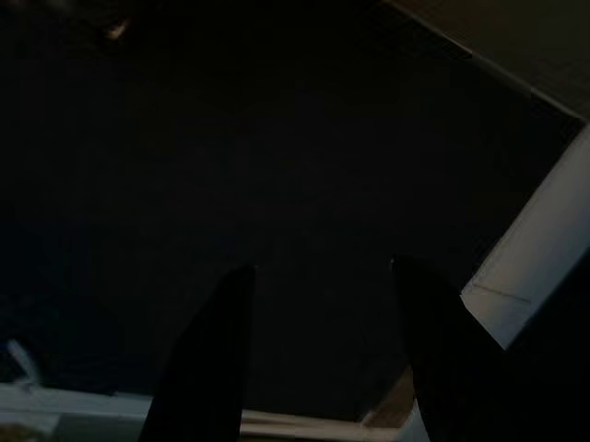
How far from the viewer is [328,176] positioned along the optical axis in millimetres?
721

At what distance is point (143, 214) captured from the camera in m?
0.687

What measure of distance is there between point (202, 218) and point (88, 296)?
28.7cm

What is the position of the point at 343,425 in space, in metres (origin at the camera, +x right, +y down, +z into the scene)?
(0.133, 0.603, 1.065)

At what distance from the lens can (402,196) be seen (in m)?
0.777

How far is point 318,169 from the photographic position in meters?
0.711

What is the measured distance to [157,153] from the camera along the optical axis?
0.643m

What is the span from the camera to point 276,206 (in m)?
0.728

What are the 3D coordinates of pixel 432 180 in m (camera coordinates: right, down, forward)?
(0.284, -0.076, 0.777)

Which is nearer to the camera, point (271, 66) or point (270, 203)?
point (271, 66)

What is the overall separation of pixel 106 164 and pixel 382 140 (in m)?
0.502

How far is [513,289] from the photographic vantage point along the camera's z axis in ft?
3.241

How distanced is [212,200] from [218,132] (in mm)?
130

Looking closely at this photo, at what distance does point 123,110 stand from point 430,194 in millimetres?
610

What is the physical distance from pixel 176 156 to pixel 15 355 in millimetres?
556

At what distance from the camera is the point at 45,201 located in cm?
64.5

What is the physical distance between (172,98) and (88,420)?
0.784 m

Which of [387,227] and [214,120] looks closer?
[214,120]

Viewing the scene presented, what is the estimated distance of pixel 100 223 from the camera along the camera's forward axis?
680 millimetres

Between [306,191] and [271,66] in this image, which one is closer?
[271,66]

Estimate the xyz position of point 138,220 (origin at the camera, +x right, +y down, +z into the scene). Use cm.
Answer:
(-29.7, 0.6, 69.1)
